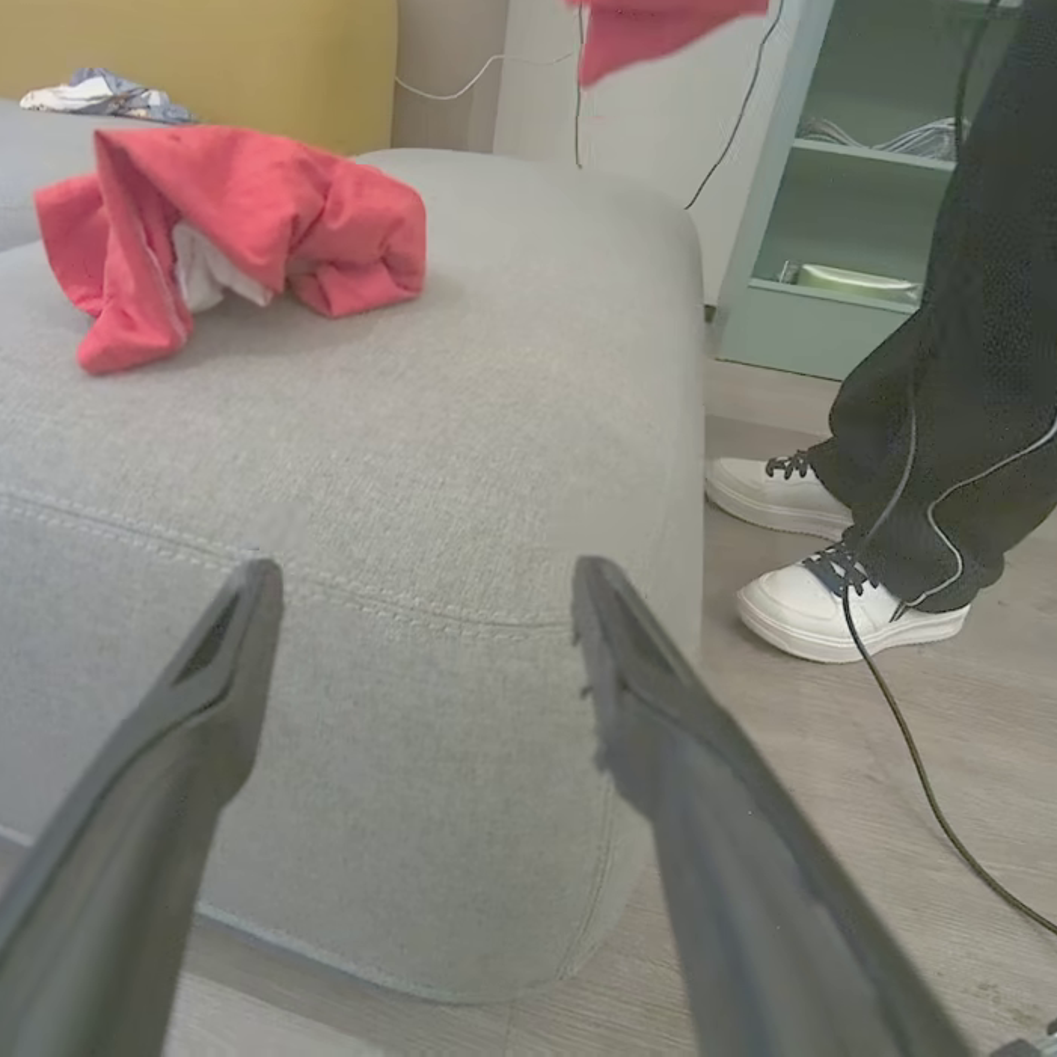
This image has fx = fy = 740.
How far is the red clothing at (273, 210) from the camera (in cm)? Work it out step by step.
Actual size ≈ 18.6 cm
Edges: (50, 264), (395, 181)
Apparent size = √((395 − 50)² + (264 − 181)²) = 355 px
Depth = focal length × actual size / apparent size = 740 × 18.6 / 355 = 38.8 cm
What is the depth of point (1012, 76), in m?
0.535
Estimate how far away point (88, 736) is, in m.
0.334
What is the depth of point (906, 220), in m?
1.402
